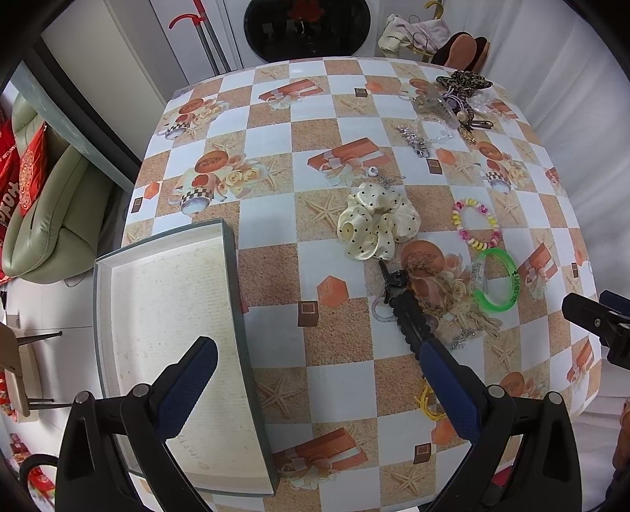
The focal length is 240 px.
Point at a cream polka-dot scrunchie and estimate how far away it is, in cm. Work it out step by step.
Pixel: (377, 225)
Endpoints: (342, 211), (407, 239)
Span in the image = sqrt((407 - 342)^2 + (239 - 211)^2) = 71 px
Actual span ≈ 7.3 cm
Distance = focal length * actual span / span in the image = 240 * 7.3 / 71 = 24.7 cm
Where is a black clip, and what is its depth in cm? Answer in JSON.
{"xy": [405, 303], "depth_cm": 23.1}
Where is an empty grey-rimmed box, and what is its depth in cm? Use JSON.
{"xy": [232, 275], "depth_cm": 23.4}
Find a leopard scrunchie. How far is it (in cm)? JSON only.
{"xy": [465, 84], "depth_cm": 29.9}
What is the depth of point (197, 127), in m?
0.318
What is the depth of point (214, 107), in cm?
32.6
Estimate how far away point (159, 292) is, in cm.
24.7
